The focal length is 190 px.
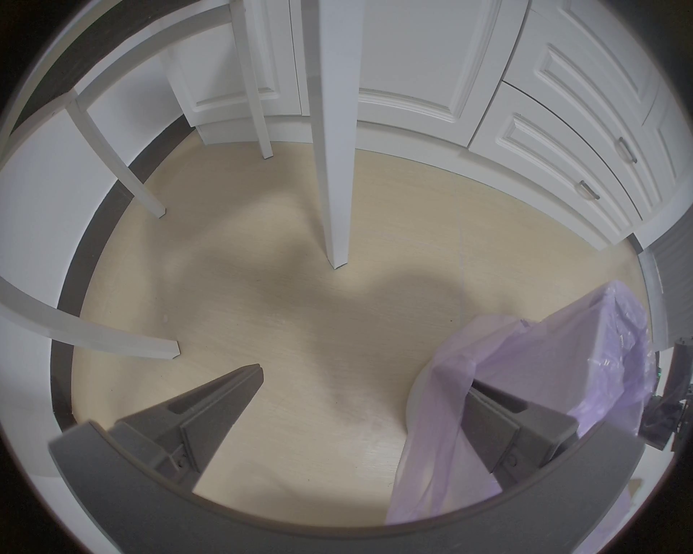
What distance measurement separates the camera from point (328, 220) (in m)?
0.20

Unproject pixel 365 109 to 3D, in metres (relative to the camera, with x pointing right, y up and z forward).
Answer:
(0.042, 0.370, 0.323)

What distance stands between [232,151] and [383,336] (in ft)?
2.09

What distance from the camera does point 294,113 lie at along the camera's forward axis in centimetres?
35.4

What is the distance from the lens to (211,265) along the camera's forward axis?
306 millimetres

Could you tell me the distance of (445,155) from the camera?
381mm

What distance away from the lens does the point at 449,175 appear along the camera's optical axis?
0.42 metres

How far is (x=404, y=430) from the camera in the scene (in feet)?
0.72

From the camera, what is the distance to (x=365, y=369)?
252mm

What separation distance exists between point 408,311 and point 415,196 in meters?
0.26

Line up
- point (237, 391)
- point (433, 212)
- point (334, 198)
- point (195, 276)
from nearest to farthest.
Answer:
point (237, 391) → point (334, 198) → point (195, 276) → point (433, 212)

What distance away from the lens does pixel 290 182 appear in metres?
0.39

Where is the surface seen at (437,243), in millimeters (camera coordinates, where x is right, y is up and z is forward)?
(175, 66, 335)

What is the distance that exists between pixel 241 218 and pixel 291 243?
0.14m

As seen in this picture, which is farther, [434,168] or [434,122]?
[434,168]

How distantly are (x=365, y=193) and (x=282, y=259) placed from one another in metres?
0.22

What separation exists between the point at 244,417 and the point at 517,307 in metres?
0.52

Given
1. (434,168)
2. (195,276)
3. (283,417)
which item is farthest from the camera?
(434,168)

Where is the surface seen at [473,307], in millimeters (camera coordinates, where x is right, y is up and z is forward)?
(225, -53, 289)

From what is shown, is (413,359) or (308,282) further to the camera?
(308,282)

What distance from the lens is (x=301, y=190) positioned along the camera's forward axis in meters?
0.38

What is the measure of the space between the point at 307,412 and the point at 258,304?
18.1 centimetres

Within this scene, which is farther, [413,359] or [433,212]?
[433,212]
